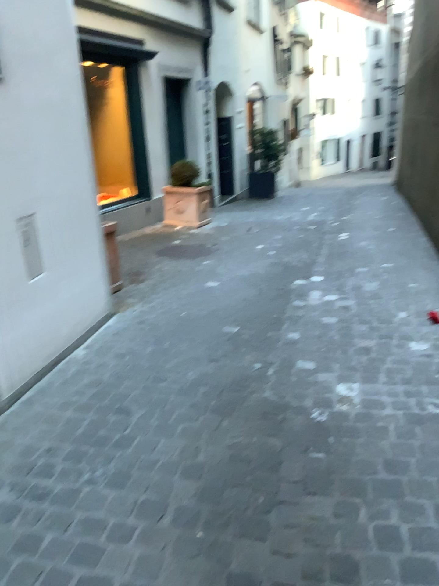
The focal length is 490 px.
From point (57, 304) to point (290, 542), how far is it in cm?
182

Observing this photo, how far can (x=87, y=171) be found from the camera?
3096mm

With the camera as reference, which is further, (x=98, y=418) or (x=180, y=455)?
(x=98, y=418)

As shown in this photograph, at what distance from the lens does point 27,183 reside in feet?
8.02

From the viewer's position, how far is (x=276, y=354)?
285 cm

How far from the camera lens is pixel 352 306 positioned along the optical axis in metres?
3.59

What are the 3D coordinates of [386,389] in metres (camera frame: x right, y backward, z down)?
(0.83, -2.41, 0.51)

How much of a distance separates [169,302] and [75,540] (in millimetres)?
2363

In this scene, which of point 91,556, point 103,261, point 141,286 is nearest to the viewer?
point 91,556

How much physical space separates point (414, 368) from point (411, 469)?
89cm

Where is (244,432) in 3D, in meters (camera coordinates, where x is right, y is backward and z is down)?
(0.11, -2.10, 0.63)

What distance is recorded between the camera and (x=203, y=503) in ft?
5.52

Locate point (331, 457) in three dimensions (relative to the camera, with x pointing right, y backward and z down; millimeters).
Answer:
(443, -1913, 671)

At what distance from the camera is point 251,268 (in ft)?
15.5

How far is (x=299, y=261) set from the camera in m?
4.90

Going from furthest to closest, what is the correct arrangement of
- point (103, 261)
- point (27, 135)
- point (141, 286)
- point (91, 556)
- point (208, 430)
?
1. point (141, 286)
2. point (103, 261)
3. point (27, 135)
4. point (208, 430)
5. point (91, 556)

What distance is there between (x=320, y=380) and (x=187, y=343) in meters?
0.87

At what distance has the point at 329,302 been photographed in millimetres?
3715

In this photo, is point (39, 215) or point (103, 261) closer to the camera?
point (39, 215)

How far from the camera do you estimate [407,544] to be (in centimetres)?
148

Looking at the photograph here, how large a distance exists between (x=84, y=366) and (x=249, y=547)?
1506mm

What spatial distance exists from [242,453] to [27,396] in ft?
3.69
